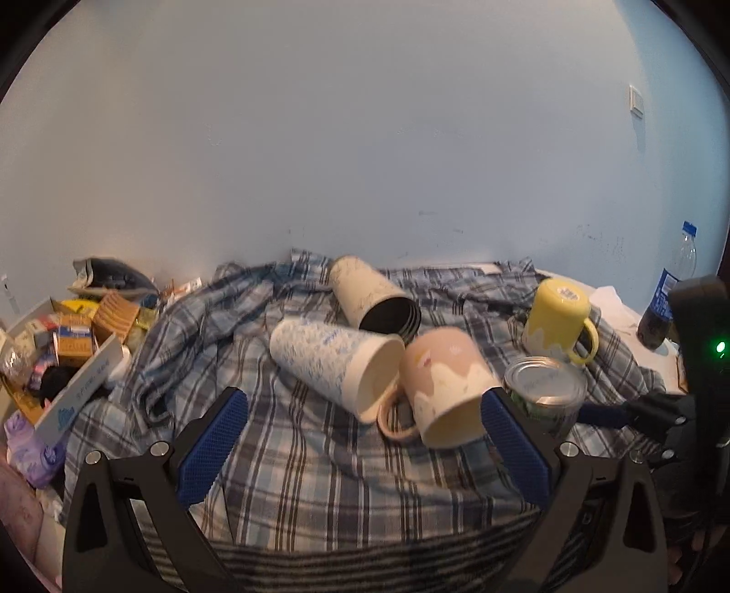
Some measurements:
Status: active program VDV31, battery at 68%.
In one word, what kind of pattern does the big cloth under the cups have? Plaid
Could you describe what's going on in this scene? Several cups and mugs and a can are set out on a rumpled cloth in front of a plain, pale blue wall. A box crammed with small items sits on the left, and a bottle stands on the right. Two dark gripper fingers with blue pads reach in from the bottom.
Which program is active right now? The active program is VDV31.
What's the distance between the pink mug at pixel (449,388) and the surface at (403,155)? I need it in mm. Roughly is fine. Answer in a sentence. The pink mug at pixel (449,388) and the surface at (403,155) are 399 mm apart.
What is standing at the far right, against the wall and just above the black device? It is a plastic bottle with a blue cap and a dark liquid inside.
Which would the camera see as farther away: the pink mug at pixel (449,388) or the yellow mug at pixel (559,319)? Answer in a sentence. Of the pink mug at pixel (449,388) and the yellow mug at pixel (559,319), the camera is farther from the yellow mug.
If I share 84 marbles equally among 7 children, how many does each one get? Each child gets 12 marbles.
